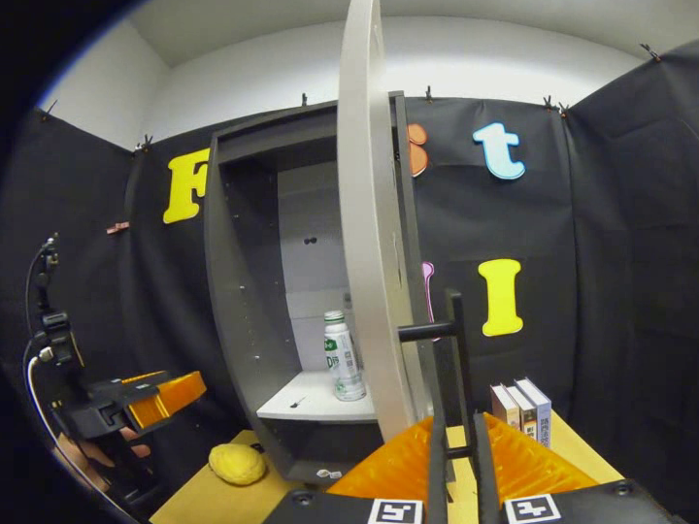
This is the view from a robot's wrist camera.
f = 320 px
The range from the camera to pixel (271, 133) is 531 mm.
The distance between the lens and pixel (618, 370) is 695 mm.
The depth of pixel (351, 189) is 126 mm.
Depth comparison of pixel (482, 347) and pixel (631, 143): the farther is pixel (482, 347).
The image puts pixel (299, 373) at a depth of 768 mm.
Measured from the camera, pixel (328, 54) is 1206 mm away.
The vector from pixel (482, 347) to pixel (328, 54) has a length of 1632 mm.
